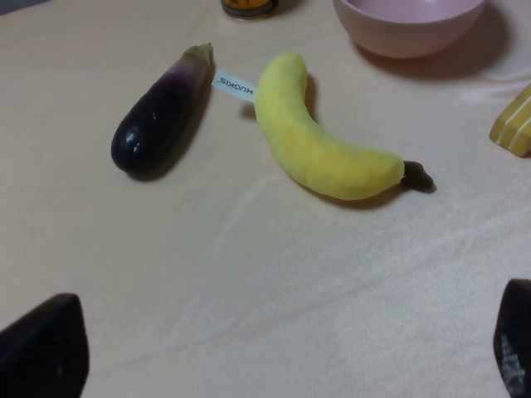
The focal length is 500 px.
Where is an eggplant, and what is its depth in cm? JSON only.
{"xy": [158, 112], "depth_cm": 43.8}
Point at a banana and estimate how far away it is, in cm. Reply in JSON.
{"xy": [319, 141], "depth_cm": 39.6}
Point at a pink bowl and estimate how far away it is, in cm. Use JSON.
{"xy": [406, 28], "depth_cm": 42.6}
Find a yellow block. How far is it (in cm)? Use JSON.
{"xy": [514, 124], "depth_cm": 41.3}
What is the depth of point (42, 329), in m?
0.104
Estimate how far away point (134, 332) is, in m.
0.374
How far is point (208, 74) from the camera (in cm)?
50.9
